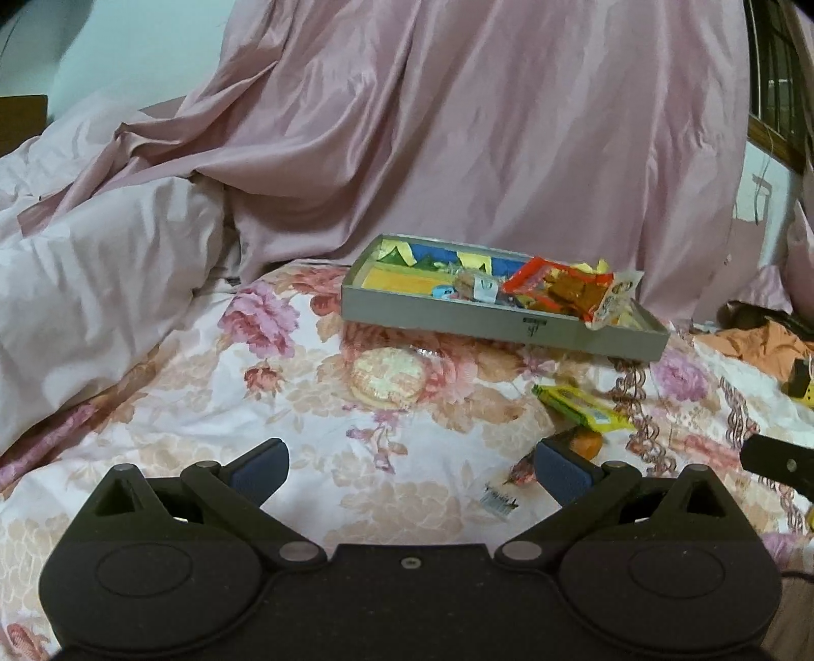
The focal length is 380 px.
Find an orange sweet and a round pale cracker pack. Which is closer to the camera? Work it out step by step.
Orange sweet: at (585, 443), depth ≈ 30.1 cm
Round pale cracker pack: at (389, 378), depth ≈ 35.8 cm
Depths: 30.1 < 35.8
Answer: orange sweet
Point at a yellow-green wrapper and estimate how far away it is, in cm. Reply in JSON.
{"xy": [585, 410], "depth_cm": 31.5}
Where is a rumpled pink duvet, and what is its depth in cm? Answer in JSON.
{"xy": [92, 285], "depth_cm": 24.3}
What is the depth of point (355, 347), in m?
0.407
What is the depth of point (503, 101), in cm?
57.8
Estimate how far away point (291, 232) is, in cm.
54.0
